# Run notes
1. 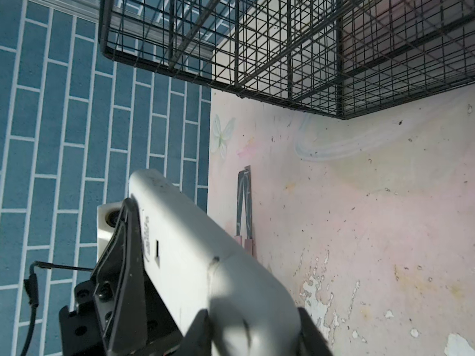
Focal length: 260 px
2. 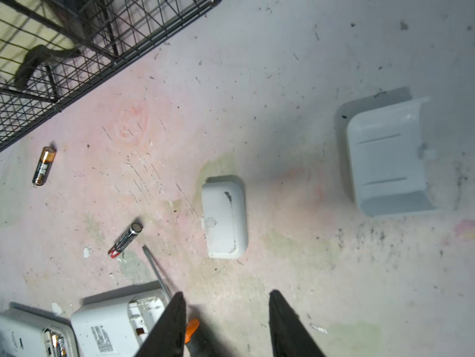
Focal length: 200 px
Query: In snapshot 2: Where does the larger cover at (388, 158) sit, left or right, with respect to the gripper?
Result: Horizontally, the larger cover at (388, 158) is offset from the gripper to the right.
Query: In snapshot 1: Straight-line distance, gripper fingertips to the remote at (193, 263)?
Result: The remote at (193, 263) sits 2.7 centimeters from the gripper's fingertips.
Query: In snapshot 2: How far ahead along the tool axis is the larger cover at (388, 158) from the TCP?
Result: The fingertips would come level with the larger cover at (388, 158) after a forward move of 4.8 centimeters.
